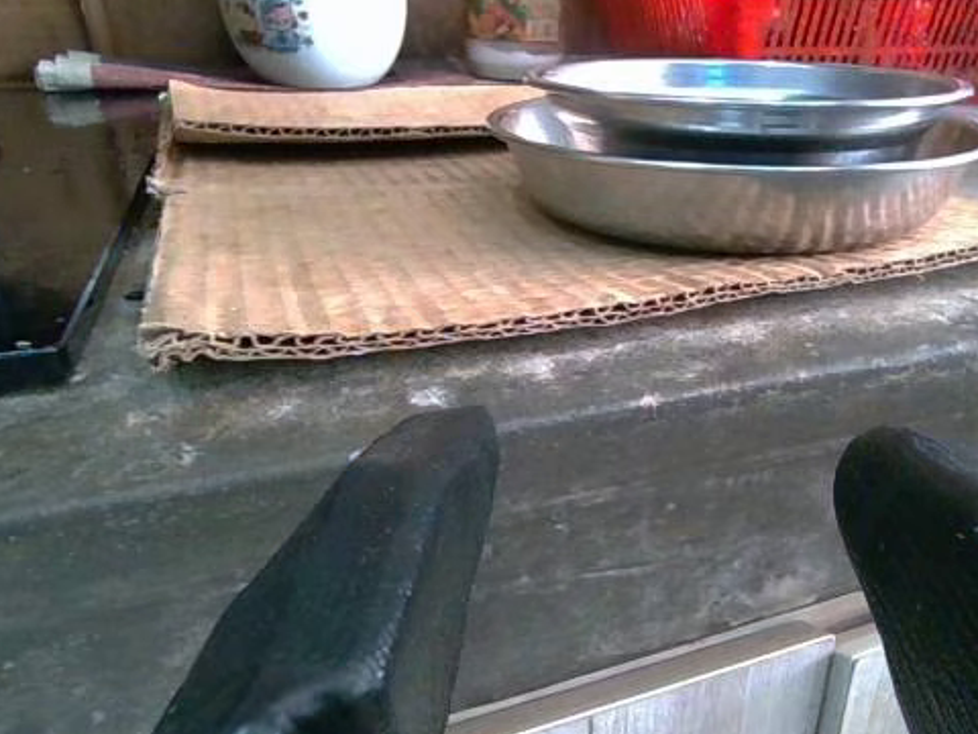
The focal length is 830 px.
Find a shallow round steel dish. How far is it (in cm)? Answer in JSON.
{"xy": [763, 208], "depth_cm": 21.6}
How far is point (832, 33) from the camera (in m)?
0.525
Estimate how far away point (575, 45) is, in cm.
66.8
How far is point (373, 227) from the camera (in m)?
0.254
